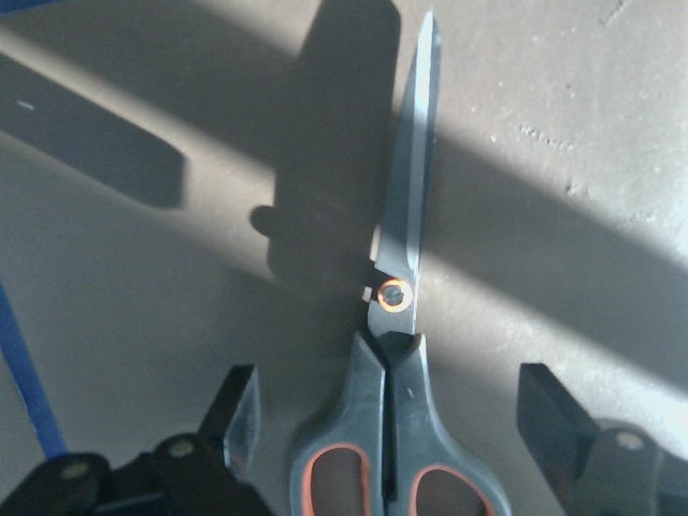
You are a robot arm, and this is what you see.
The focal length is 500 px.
camera to pixel (488,466) longer than camera to pixel (46,61)? Return a boolean.
true
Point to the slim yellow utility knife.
no slim yellow utility knife in view
Please determine whether pixel (489,297) is closer to the camera than pixel (184,459). Return a boolean.
false
Find the small scissors and give the pixel.
(398,355)
